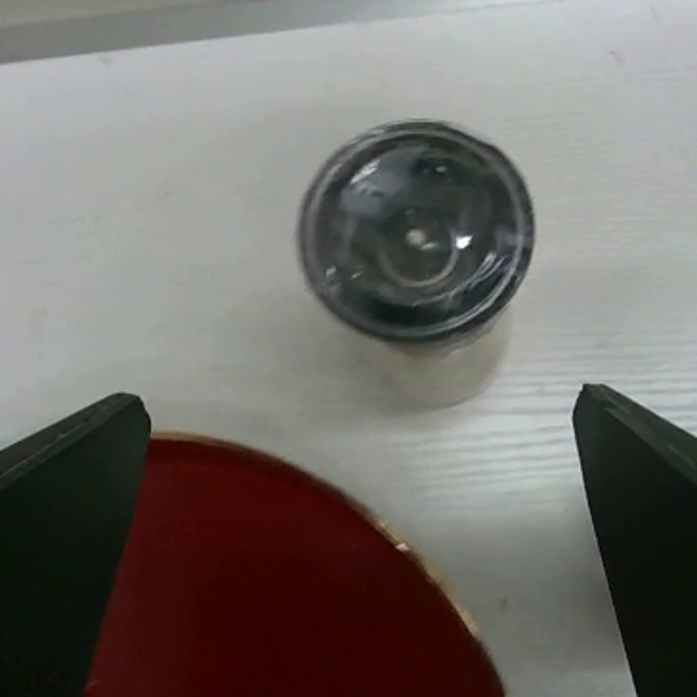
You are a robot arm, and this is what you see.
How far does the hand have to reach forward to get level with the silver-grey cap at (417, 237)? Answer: 5.9 cm
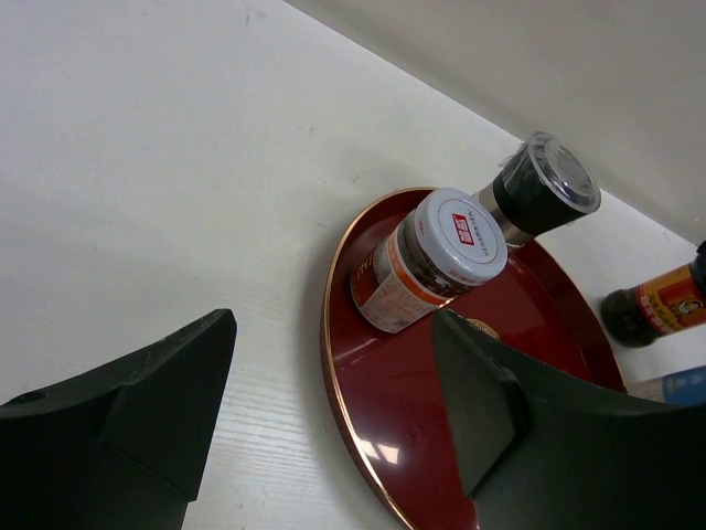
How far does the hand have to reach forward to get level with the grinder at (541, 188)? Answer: 11.6 cm
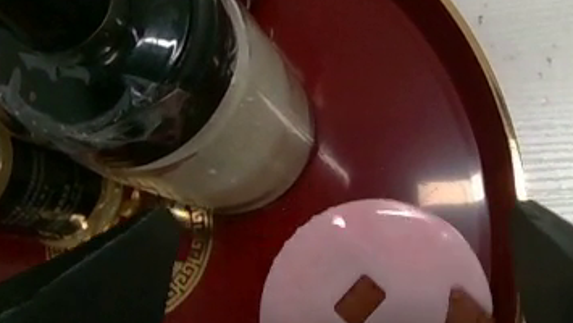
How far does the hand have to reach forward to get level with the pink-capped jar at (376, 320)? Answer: 1.0 cm
